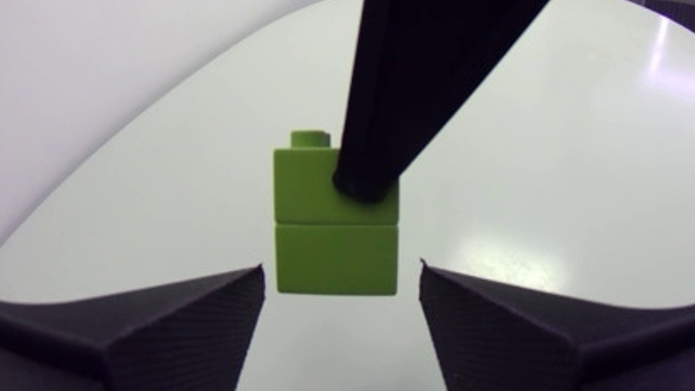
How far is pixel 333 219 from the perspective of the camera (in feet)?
0.32

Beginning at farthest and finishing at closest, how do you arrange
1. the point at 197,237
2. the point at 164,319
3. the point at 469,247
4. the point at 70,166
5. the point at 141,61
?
the point at 141,61 > the point at 70,166 > the point at 197,237 > the point at 469,247 > the point at 164,319

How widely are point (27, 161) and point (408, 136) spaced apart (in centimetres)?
57.2

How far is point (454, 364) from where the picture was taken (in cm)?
10.2

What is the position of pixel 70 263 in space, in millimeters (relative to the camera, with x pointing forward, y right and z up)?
(338, -303, -79)

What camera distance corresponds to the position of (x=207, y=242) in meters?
0.33

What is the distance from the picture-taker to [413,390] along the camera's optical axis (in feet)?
0.70

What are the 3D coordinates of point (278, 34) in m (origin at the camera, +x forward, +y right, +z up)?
(0.645, -0.125, 0.289)

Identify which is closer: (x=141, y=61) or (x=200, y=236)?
(x=200, y=236)

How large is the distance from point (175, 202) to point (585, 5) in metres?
0.76

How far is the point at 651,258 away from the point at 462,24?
0.928 feet

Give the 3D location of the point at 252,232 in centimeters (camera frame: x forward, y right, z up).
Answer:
(32.8, -8.2, -3.3)

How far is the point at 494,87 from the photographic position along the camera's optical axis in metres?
0.42

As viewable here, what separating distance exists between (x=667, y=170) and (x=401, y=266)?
283 millimetres

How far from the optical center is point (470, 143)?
0.36m

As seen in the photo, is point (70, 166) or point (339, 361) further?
point (70, 166)

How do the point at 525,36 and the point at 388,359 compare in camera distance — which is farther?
the point at 525,36

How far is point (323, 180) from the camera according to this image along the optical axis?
9.6 centimetres

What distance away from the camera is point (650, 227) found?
0.25 metres

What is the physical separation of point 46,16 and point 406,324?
1.862 feet

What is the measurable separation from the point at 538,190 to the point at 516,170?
0.100 ft

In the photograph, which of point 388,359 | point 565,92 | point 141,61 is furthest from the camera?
point 141,61

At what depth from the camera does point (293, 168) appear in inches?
3.79
